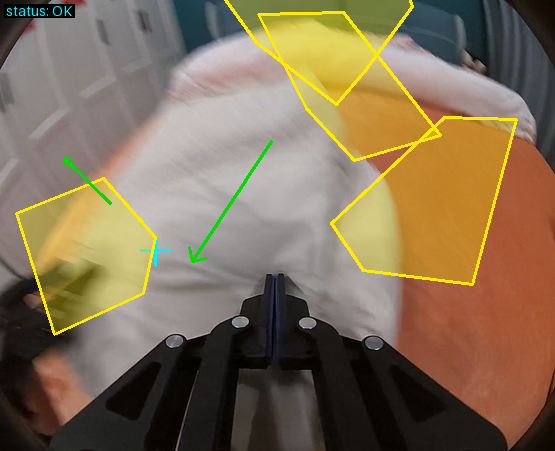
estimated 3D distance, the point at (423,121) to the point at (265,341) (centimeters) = 56.2
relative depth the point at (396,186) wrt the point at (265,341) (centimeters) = 18.1
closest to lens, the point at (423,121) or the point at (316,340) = point at (316,340)
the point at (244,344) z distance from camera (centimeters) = 7.1
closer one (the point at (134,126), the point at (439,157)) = point at (439,157)
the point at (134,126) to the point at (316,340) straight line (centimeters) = 159.7
